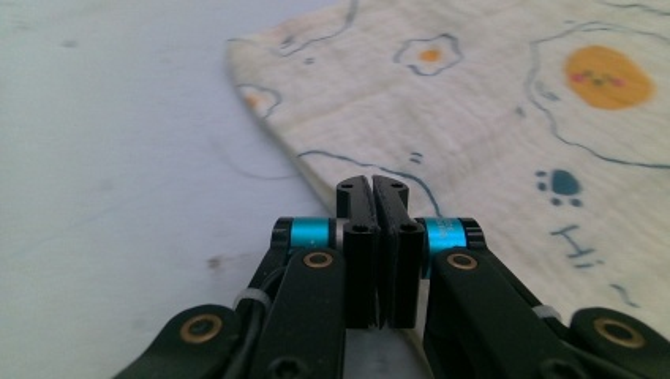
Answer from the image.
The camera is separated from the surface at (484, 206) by 4.7in.
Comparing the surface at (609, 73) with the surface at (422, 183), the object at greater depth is the surface at (609, 73).
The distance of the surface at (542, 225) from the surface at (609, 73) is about 3.5in.
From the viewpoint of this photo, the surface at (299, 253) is 2.9in away.
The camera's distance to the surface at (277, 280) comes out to 2.9in.
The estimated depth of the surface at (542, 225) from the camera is 4.5in.
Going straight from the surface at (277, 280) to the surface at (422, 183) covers 2.8in.
